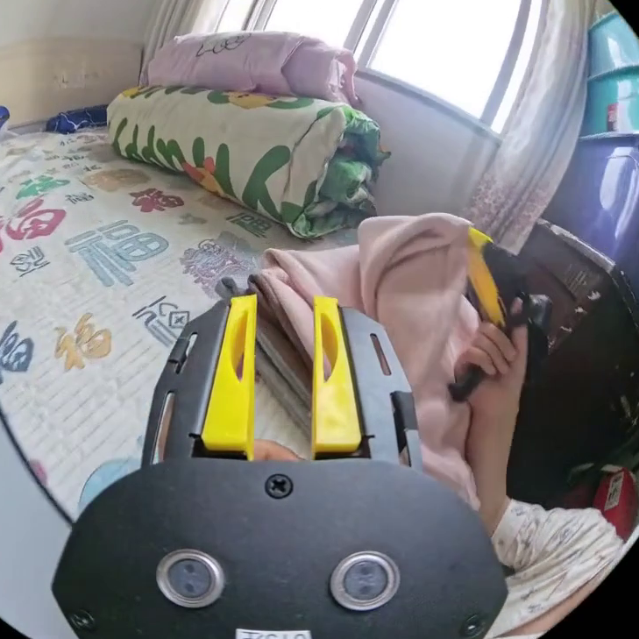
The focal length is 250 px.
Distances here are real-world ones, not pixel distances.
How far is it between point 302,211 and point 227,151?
0.23 m

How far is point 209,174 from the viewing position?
19.65 inches

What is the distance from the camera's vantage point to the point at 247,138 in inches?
16.59

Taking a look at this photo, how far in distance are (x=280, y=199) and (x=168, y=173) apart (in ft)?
1.53

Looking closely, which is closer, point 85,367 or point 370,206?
point 85,367

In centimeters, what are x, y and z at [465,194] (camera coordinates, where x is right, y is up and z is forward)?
(60.2, 47.5, 81.0)

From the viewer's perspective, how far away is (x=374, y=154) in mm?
690

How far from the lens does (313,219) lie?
23.01 inches

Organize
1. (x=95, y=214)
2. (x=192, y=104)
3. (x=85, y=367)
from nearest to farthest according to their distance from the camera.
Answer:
(x=85, y=367), (x=95, y=214), (x=192, y=104)

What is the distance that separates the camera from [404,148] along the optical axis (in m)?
0.83

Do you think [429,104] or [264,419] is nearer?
[264,419]

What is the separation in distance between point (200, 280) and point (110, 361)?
18.9 centimetres

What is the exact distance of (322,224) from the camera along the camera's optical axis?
2.063 ft

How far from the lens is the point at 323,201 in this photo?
0.59m

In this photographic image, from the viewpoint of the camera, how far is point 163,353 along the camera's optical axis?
247 millimetres

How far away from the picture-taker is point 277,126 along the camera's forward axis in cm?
40.7

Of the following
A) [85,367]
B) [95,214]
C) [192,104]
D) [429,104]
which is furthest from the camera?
[429,104]

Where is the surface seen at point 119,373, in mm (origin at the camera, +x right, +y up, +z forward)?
(-211, -65, 205)

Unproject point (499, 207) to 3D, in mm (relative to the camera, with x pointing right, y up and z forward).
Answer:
(639, 362, 673)

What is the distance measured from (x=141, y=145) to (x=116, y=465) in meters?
0.85

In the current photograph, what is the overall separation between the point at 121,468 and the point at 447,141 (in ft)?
4.08

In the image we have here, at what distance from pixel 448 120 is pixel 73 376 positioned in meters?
1.28

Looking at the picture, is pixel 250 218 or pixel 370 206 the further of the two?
pixel 370 206
